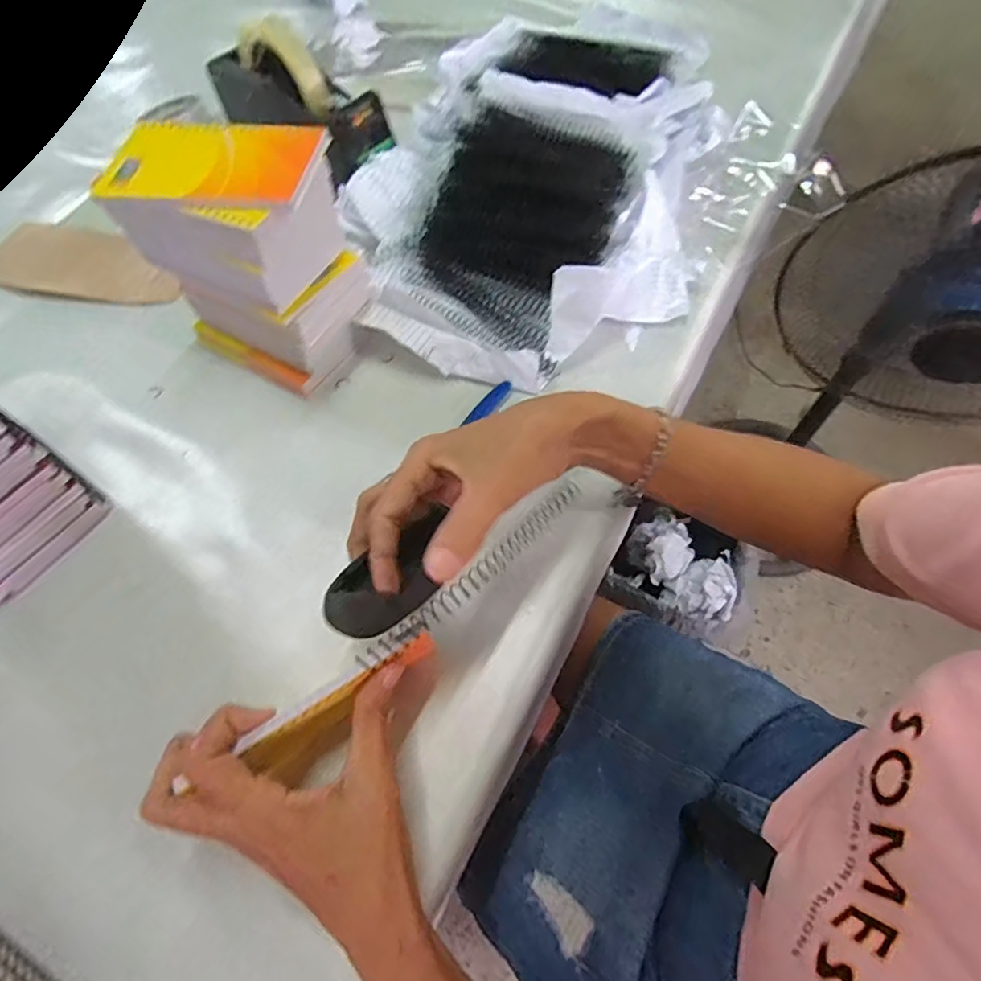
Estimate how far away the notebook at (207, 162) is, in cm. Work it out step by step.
Edges: (91, 193), (323, 131)
Real span ≈ 15.2 cm
Span in pixels = √((323 - 91)² + (193 - 131)²) = 240 px
Focal length ≈ 560 px
Distance from the camera = focal length · real span / span in pixels = 560 · 15.2 / 240 = 35.5 cm
